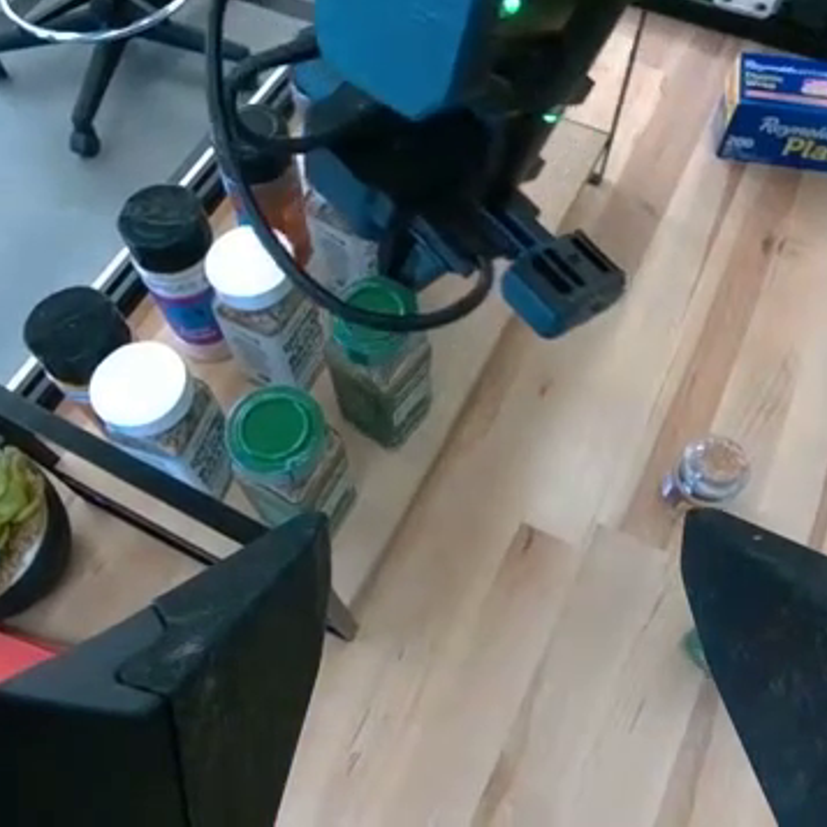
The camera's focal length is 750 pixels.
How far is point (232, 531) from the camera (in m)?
0.283
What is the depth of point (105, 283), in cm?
53.9
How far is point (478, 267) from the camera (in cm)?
31.5
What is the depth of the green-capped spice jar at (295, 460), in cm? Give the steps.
Real size ≈ 5.0 cm
Edges: (240, 479), (341, 445)
Size in pixels = √((341 − 240)² + (479 − 445)²) = 107 px
Distance from the camera = focal length × real size ÷ size in pixels = 750 × 5.0 ÷ 107 = 35.0 cm
